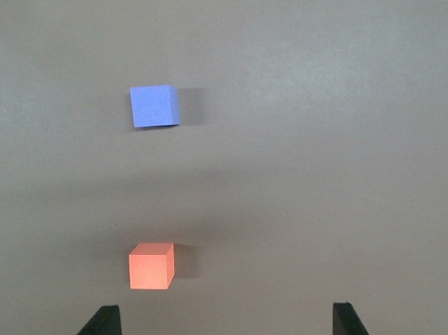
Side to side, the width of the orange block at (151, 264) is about 7.8 centimeters.
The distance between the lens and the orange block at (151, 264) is 58.6 centimeters.
